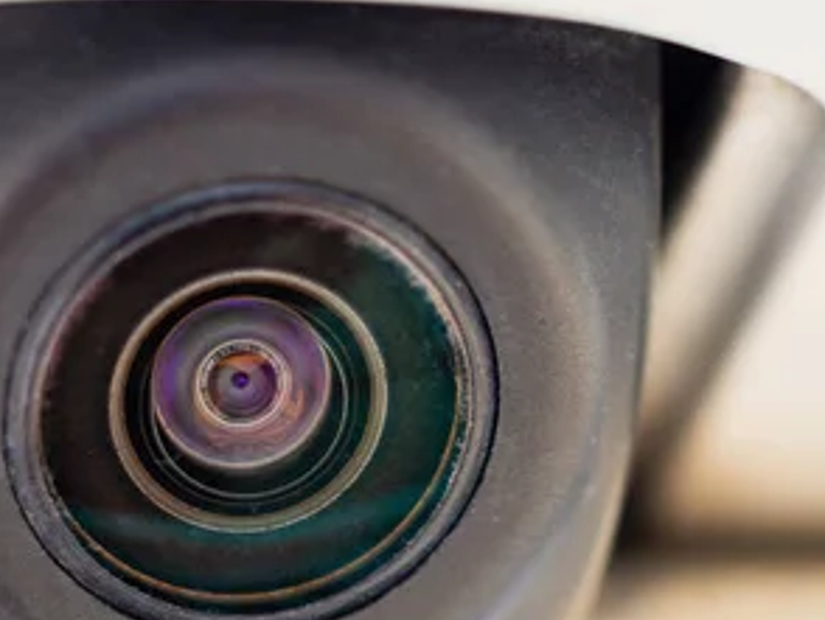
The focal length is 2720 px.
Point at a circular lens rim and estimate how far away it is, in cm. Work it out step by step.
Location: (363, 570)
Opposite edges: (21, 503), (481, 312)
Size in the image = sqrt((481 - 21)^2 + (503 - 312)^2) = 498 px
True size: about 1.4 cm
Depth = focal length * true size / size in the image = 2720 * 1.4 / 498 = 7.6 cm
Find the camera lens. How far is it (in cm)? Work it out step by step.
Location: (251, 408)
Opposite edges: (26, 514), (470, 301)
Size in the image = sqrt((470 - 26)^2 + (514 - 301)^2) = 492 px
True size: about 1.4 cm
Depth = focal length * true size / size in the image = 2720 * 1.4 / 492 = 7.7 cm
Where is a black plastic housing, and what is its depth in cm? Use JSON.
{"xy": [138, 136], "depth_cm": 7.2}
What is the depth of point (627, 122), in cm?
7.5
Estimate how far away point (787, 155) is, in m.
0.077
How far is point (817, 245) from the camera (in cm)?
7.8
